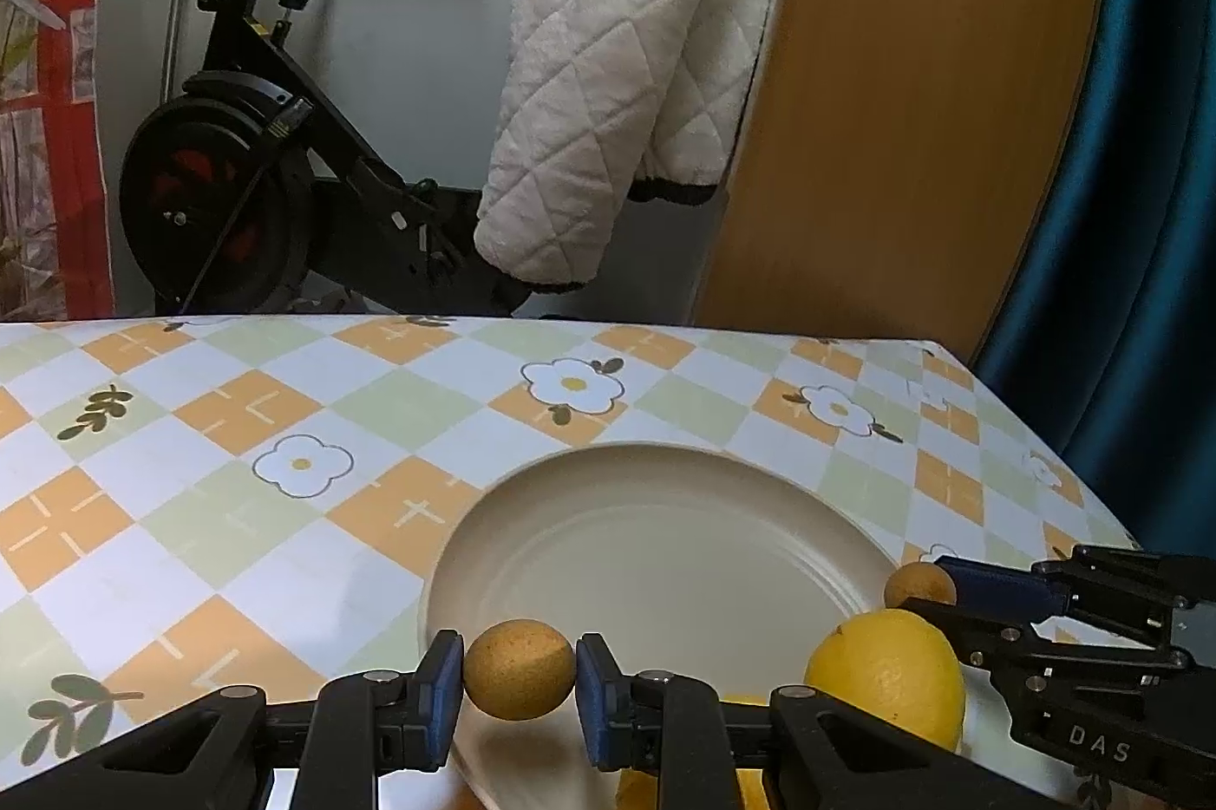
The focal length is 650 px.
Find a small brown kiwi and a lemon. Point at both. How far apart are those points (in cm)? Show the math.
Small brown kiwi: pixel (519, 671), depth ≈ 14.5 cm
Lemon: pixel (886, 676), depth ≈ 16.2 cm
Gap in the image plane ≈ 10.9 cm
Depth gap = 16.2 - 14.5 = 1.7 cm
Distance = sqrt(gap in the image plane^2 + depth gap^2) = sqrt(10.9^2 + 1.7^2) = 11.0 cm
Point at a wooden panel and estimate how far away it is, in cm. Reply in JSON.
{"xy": [904, 125], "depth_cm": 44.4}
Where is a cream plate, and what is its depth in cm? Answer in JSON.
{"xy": [670, 550], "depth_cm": 25.4}
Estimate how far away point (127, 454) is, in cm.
25.9
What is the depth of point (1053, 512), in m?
0.343
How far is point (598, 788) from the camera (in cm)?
17.7
